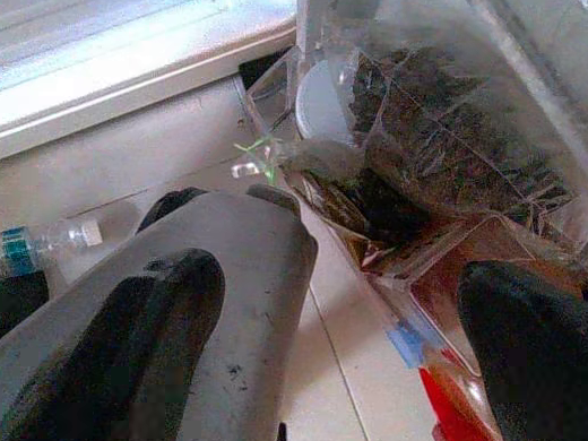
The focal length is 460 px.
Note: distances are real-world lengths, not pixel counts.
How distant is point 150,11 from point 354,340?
427 mm

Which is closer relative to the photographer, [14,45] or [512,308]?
[512,308]

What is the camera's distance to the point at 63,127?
551mm

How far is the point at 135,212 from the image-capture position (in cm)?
56.9

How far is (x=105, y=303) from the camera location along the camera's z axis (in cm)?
7.4

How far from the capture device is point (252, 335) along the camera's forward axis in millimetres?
128

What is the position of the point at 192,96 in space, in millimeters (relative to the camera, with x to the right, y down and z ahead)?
(-121, -148, 557)

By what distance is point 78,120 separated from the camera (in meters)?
0.553

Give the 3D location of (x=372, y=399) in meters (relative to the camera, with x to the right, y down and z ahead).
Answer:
(0.096, 0.218, 0.546)

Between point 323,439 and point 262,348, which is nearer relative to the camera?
point 262,348

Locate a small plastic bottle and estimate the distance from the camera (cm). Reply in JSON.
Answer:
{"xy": [26, 245], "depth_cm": 54.6}

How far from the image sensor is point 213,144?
56.3cm

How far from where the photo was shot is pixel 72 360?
0.063 meters

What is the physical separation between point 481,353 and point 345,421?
1.652ft

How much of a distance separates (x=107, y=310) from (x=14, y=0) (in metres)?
0.509

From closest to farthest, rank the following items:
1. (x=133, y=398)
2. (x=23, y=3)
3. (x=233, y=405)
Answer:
(x=133, y=398) → (x=233, y=405) → (x=23, y=3)

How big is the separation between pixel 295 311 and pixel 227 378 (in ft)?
0.187

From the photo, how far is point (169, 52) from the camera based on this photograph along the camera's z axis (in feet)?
1.713
